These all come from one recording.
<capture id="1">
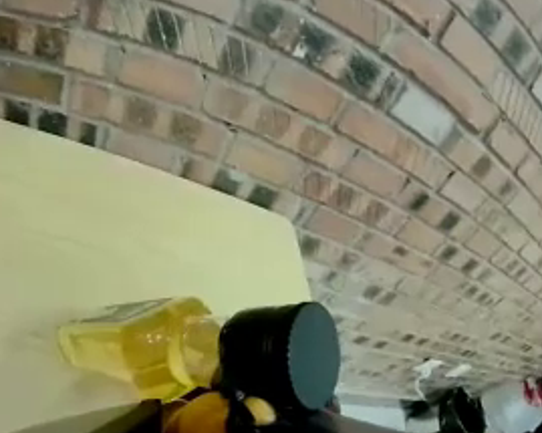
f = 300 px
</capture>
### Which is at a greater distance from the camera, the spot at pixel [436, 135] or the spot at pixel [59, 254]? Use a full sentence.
Of the two, the spot at pixel [436, 135] and the spot at pixel [59, 254], the farther is the spot at pixel [436, 135].

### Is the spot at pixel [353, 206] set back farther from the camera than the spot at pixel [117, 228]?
yes

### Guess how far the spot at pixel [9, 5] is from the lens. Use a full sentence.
The z-distance from the camera to the spot at pixel [9, 5] is 10.7 in.

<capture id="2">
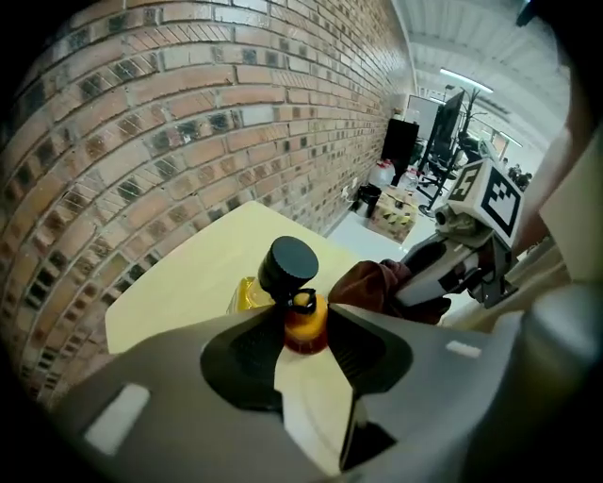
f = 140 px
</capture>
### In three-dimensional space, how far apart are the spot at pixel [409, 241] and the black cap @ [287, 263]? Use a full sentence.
The 3D distance between the spot at pixel [409, 241] and the black cap @ [287, 263] comes to 66.1 in.

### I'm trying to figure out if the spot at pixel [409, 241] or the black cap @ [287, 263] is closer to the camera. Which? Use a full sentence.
Depth-wise, of the spot at pixel [409, 241] and the black cap @ [287, 263], the nearer is the black cap @ [287, 263].

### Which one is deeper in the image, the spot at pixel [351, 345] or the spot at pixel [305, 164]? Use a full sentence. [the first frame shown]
Between the spot at pixel [305, 164] and the spot at pixel [351, 345], the greater distance from the camera belongs to the spot at pixel [351, 345].

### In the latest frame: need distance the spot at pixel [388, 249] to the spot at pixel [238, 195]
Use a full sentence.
distance from the spot at pixel [388, 249] to the spot at pixel [238, 195] is roughly 52.9 in

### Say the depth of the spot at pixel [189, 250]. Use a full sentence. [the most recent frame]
The picture puts the spot at pixel [189, 250] at a depth of 12.5 in.

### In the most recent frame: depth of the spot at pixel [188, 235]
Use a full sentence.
From where the picture was taken, the spot at pixel [188, 235] is about 13.7 in away.

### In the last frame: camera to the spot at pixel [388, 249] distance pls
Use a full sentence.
As far as I can tell, the spot at pixel [388, 249] is 49.3 in from the camera.

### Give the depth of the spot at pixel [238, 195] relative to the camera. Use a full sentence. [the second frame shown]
The spot at pixel [238, 195] lies at roughly 17.0 in from the camera.

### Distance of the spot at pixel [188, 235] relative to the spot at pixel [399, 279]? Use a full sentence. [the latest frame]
The vector from the spot at pixel [399, 279] to the spot at pixel [188, 235] has a length of 19.3 in.

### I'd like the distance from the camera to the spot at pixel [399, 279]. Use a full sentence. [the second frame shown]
The spot at pixel [399, 279] has a depth from the camera of 5.5 in.

